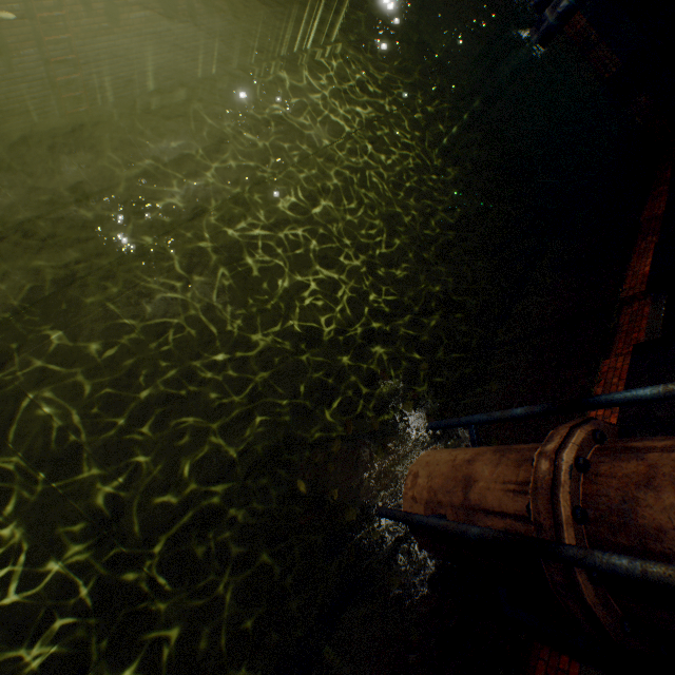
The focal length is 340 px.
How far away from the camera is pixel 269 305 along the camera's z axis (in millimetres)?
7824

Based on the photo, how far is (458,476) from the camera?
283 cm

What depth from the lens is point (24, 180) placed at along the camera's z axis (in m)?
6.02

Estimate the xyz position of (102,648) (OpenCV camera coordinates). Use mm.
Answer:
(-3433, 4544, 4938)

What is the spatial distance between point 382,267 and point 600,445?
27.1 ft

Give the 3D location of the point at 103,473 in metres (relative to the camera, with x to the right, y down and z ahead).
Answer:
(-3.89, 2.26, 5.62)

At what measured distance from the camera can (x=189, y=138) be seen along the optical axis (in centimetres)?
787

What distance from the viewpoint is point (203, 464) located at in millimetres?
6348

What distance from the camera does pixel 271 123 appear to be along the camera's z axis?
9266 millimetres

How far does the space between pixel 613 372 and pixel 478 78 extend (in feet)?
39.3

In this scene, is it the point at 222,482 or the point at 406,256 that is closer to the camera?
the point at 222,482

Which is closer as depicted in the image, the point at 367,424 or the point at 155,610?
the point at 155,610

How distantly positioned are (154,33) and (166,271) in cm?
441

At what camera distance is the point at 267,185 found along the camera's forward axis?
892cm

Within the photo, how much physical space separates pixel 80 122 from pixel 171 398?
217 inches

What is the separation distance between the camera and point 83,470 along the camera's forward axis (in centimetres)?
549

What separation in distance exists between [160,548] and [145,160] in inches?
298

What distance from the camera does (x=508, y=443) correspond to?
5.75m

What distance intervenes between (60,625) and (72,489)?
1838mm

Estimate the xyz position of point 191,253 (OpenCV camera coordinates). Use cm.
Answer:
(-324, -186, 749)

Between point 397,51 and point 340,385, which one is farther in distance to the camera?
point 397,51

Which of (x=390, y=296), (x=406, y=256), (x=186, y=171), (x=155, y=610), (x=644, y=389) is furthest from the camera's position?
(x=406, y=256)

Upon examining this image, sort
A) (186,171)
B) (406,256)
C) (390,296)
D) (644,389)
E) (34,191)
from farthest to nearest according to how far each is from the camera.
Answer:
(406,256), (390,296), (186,171), (34,191), (644,389)
